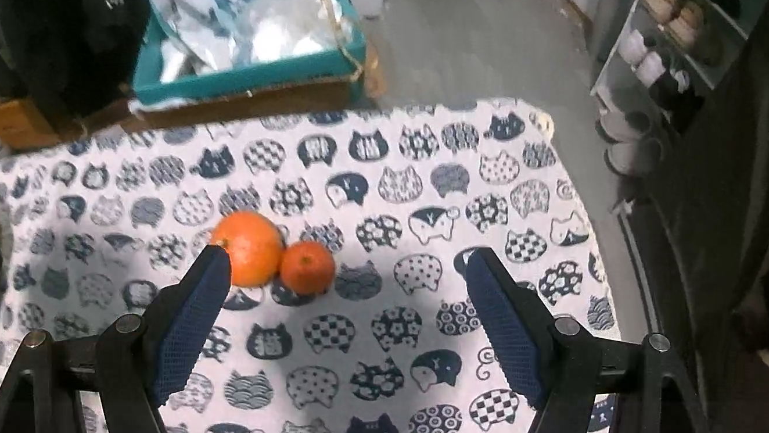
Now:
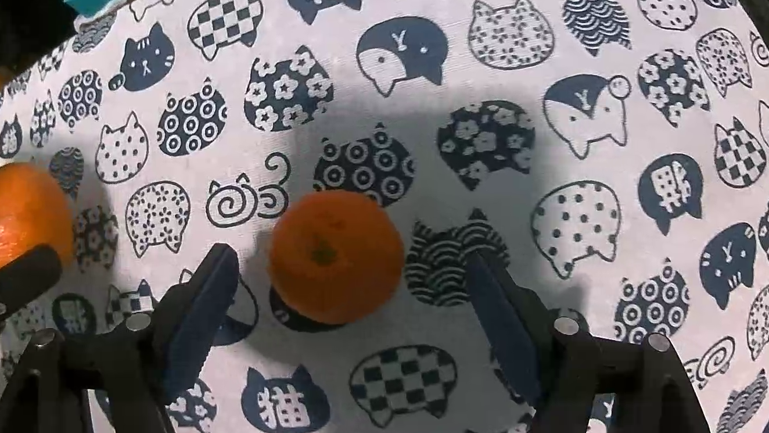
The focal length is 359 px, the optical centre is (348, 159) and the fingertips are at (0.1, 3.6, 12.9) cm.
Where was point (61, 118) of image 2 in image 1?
[150, 179]
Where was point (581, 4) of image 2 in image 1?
[443, 171]
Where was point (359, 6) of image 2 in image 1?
[330, 164]
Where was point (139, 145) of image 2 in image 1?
[207, 207]
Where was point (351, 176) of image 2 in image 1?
[316, 240]
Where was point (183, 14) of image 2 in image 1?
[241, 145]
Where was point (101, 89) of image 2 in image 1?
[184, 171]
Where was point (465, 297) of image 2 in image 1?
[360, 297]
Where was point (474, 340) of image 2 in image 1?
[363, 316]
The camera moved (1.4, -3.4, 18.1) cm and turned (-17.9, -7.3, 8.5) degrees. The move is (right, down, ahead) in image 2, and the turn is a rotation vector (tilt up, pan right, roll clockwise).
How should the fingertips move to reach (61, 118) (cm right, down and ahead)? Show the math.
In image 1: (150, 179)
Lens distortion: too large to triangulate
Depth ≈ 17.2 cm
Right of the camera ≈ -18.1 cm
Down from the camera ≈ -2.6 cm
From the fingertips = (right, down, depth) - fingertips = (-18.1, -2.6, 17.2) - (0.1, 3.6, 12.9) = (-18.2, -6.2, 4.3) cm
If I closed now, would that point be between the fingertips? no
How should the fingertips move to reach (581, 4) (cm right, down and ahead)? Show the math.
In image 1: (443, 171)
Lens distortion: too large to triangulate
Depth ≈ 13.6 cm
Right of the camera ≈ 11.4 cm
Down from the camera ≈ -7.6 cm
From the fingertips = (right, down, depth) - fingertips = (11.4, -7.6, 13.6) - (0.1, 3.6, 12.9) = (11.3, -11.2, 0.7) cm
If I closed now, would that point be between the fingertips? no
